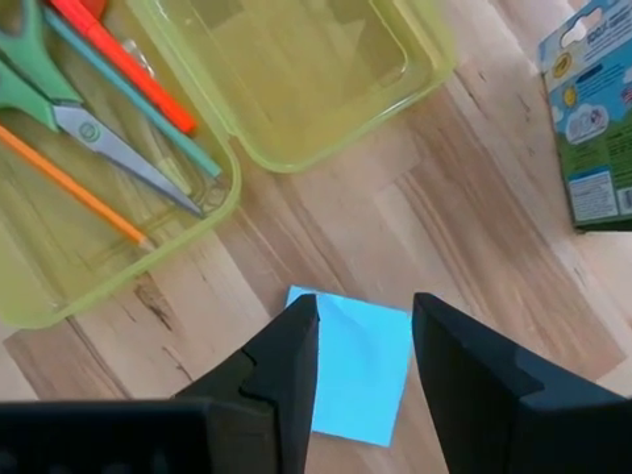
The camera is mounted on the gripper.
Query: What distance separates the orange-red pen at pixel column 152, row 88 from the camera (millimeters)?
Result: 244
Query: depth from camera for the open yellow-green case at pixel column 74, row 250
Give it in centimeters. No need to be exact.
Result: 25
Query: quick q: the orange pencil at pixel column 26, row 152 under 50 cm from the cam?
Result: yes
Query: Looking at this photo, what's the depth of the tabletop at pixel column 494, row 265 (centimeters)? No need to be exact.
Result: 26
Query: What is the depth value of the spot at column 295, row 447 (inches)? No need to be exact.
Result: 3
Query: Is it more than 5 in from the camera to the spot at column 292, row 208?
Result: yes
